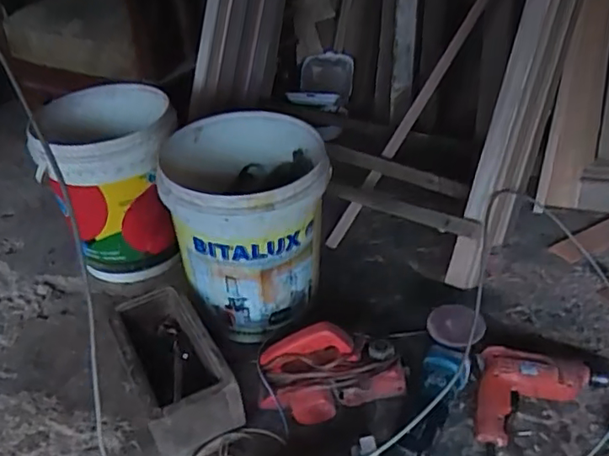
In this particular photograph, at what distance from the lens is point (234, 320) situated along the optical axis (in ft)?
3.671

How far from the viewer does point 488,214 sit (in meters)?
1.166

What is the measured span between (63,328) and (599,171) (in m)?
1.291

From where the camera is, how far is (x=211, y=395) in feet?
2.935

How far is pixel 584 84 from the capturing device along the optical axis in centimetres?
138.7

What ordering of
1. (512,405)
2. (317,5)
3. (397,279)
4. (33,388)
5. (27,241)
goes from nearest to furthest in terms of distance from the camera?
(512,405) → (33,388) → (397,279) → (27,241) → (317,5)

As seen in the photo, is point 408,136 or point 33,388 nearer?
point 33,388

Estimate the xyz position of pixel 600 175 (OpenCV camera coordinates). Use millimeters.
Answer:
(709, -127, 1456)

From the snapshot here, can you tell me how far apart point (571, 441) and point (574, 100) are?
0.770m

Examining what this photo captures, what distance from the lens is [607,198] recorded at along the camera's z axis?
141.6cm

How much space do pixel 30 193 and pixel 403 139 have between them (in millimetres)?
1060

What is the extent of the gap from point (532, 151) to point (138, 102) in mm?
868

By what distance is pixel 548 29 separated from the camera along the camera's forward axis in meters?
1.169

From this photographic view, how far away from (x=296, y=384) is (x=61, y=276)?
26.73 inches

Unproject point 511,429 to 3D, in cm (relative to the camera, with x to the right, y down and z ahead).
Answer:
(33.4, 32.6, 97.0)

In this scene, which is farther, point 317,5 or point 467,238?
point 317,5

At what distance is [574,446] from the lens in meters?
0.954

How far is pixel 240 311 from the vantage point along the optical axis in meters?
1.095

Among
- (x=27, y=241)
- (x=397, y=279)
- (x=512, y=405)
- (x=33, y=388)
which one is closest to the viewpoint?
(x=512, y=405)

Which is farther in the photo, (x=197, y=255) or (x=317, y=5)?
(x=317, y=5)

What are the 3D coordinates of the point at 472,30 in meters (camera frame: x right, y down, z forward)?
(0.419, -0.493, 1.494)

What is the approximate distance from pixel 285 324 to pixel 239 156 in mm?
353

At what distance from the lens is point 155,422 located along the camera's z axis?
2.898 ft
